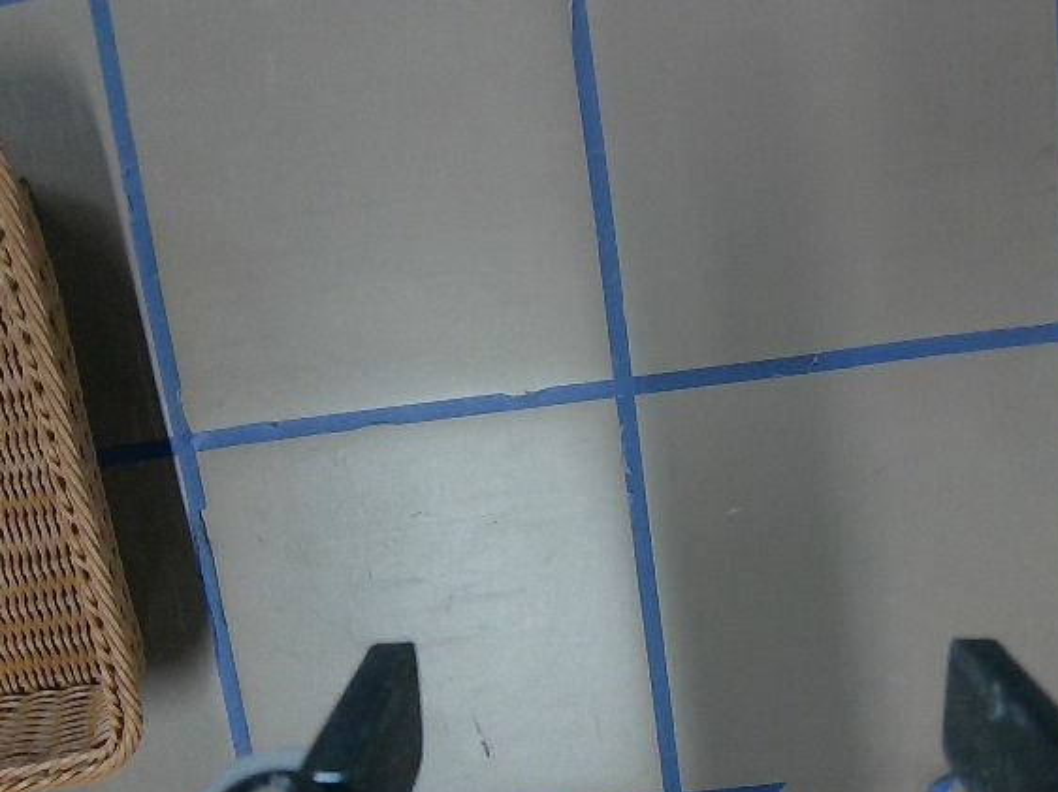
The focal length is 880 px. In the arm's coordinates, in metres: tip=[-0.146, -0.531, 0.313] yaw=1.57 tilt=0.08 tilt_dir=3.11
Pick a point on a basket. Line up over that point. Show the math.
Basket: pixel (68, 629)
Where the gripper would land: (652, 450)
Error right in the picture ~ -0.312 m
Error up in the picture ~ -0.088 m
Picture right, in the arm's axes = (cos(yaw), sin(yaw)) = (cos(1.57), sin(1.57)) = (0.001, 1.000)
Picture up, in the arm's axes = (-sin(yaw), cos(yaw)) = (-1.000, 0.001)
Move = error right * picture right + error up * picture up = -0.312 * (0.001, 1.000) + (-0.088) * (-1.000, 0.001) = (0.088, -0.312) m
Goal = tip + move = (-0.146, -0.531) + (0.088, -0.312) = (-0.058, -0.843) m
Distance to move = sqrt(0.088**2 + (-0.312)**2) = 0.324 m
Lined up already (within 0.02 m)? 0.324 >= 0.02, so no
